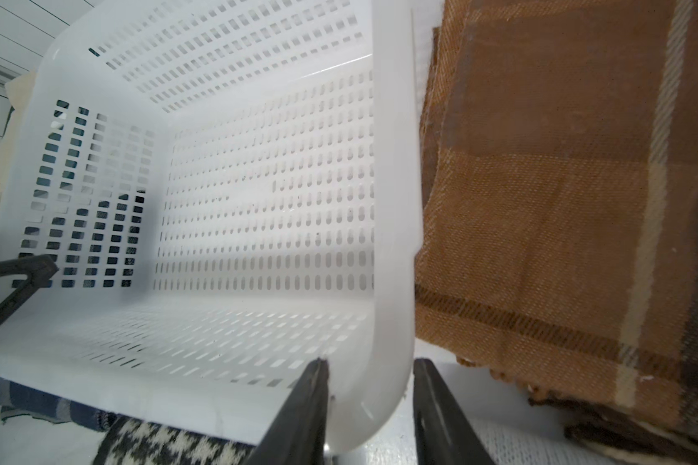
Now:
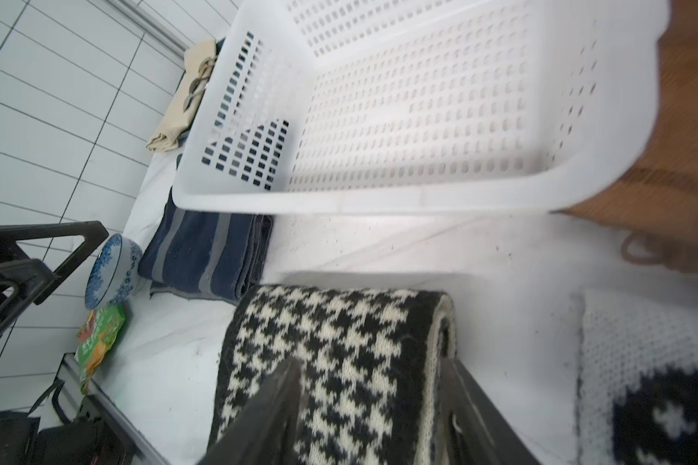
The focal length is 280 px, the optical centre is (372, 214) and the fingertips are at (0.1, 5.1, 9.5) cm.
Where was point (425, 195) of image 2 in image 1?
[220, 416]
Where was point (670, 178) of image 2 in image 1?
[478, 311]
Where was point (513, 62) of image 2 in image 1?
[363, 142]
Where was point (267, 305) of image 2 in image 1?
[128, 454]
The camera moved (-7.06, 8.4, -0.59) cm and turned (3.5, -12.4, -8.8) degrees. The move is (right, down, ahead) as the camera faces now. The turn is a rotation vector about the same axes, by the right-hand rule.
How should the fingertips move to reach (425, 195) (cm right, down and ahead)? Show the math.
Match in image 1: (220, 416)
Lens distortion: small
Without the rotation = (220, 416) rotated by (-3.5, 12.4, 8.8) degrees = (259, 401)
Disparity in y = 401 - 195 = 206 px
Pixels from centre = 401 - 214 = 187 px
Depth = (focal length * move down - pixels from centre * move ahead) / disparity = (280 * 8.4 - 187 * (-0.59)) / 206 = (2352 - (-110.33)) / 206 = 2462.33 / 206 = 12.0 cm
Right of the camera = (x - centre x) * depth / focal length = (425 - 372) * 12.0 / 280 = 2.3 cm
Down from the camera = (y - centre y) * depth / focal length = (195 - 214) * 12.0 / 280 = -0.8 cm
From the fingertips = (right, down, depth) - fingertips = (2.3, -0.8, 12.0) - (0.1, 5.1, 9.5) = (2.2, -5.9, 2.5) cm
Between the fingers? no
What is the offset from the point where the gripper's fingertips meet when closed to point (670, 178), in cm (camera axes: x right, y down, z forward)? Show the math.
Match in image 1: (478, 311)
Lens distortion: small
Without the rotation = (478, 311) rotated by (-3.5, 12.4, 8.8) degrees = (538, 365)
Disparity in y = 365 - 178 = 187 px
Pixels from centre = 365 - 214 = 151 px
Depth = (focal length * move down - pixels from centre * move ahead) / disparity = (280 * 8.4 - 151 * (-0.59)) / 187 = (2352 - (-89.09)) / 187 = 2441.09 / 187 = 13.1 cm
Right of the camera = (x - centre x) * depth / focal length = (670 - 372) * 13.1 / 280 = 13.9 cm
Down from the camera = (y - centre y) * depth / focal length = (178 - 214) * 13.1 / 280 = -1.7 cm
From the fingertips = (right, down, depth) - fingertips = (13.9, -1.7, 13.1) - (0.1, 5.1, 9.5) = (13.8, -6.8, 3.6) cm
Between the fingers? no
